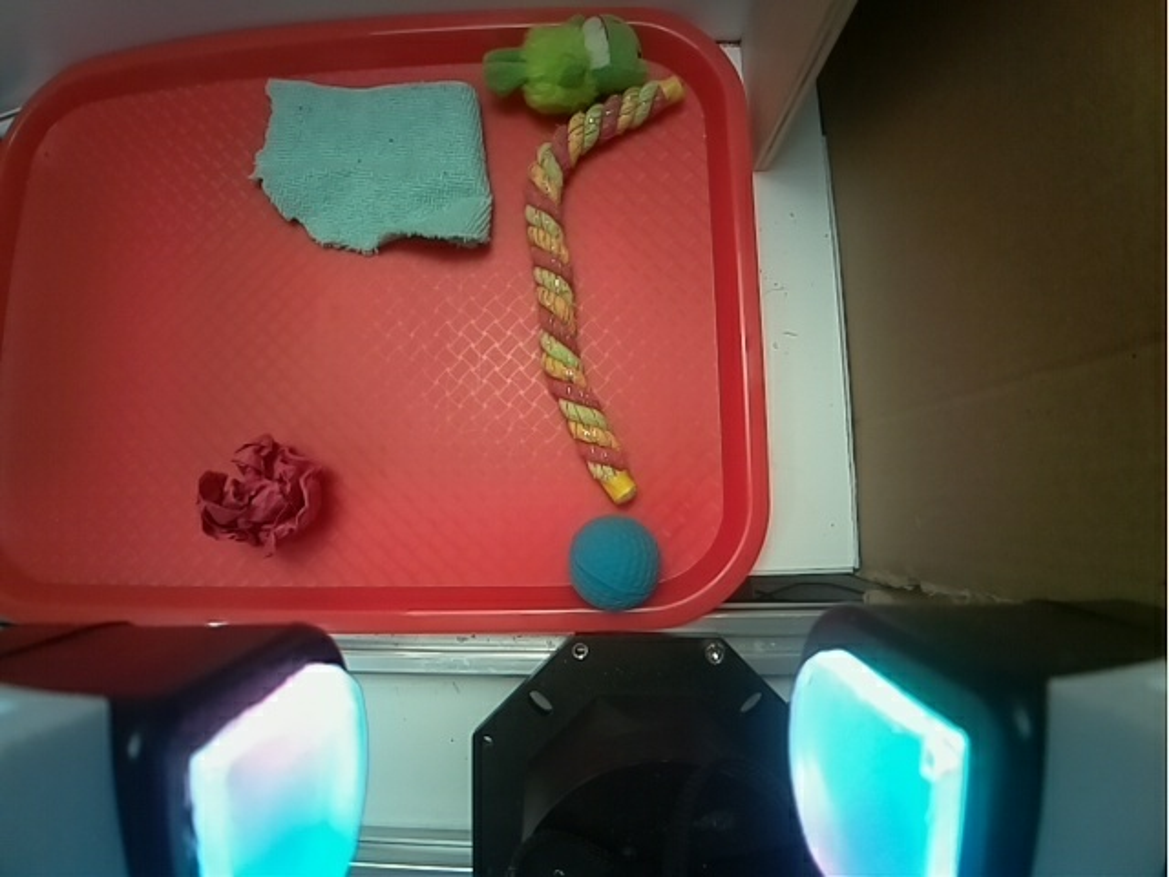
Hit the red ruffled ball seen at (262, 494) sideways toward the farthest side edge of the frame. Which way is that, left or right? right
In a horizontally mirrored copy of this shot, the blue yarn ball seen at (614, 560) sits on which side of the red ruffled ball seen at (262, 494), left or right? left
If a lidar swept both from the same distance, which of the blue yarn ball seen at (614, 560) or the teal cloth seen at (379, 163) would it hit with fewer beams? the blue yarn ball
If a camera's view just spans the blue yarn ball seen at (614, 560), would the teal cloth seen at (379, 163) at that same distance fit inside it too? no
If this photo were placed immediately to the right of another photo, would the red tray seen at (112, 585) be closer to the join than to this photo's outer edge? yes
